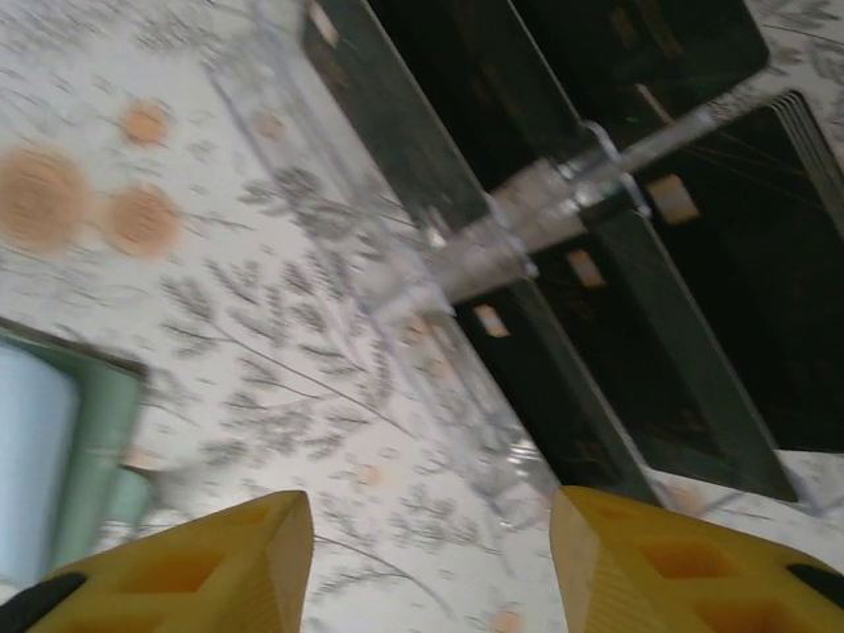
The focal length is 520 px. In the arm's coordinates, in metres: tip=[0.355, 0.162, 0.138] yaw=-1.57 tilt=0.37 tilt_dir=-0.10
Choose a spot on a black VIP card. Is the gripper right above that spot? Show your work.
Black VIP card: pixel (748, 223)
Where the gripper would land: (416, 381)
Error right in the image ≈ 0.074 m
Error up in the image ≈ 0.055 m
Image right, in the arm's axes = (cos(yaw), sin(yaw)) = (cos(-1.57), sin(-1.57)) = (0.001, -1.000)
Image up, in the arm's axes = (-sin(yaw), cos(yaw)) = (1.000, 0.001)
Move = error right * image right + error up * image up = 0.074 * (0.001, -1.000) + 0.055 * (1.000, 0.001) = (0.055, -0.074) m
Goal = tip + move = (0.355, 0.162) + (0.055, -0.074) = (0.410, 0.088) m
Distance to move = sqrt(0.055^2 + (-0.074)^2) = 0.092 m
Lined up (within 0.02 m)? 0.092 >= 0.02, so no
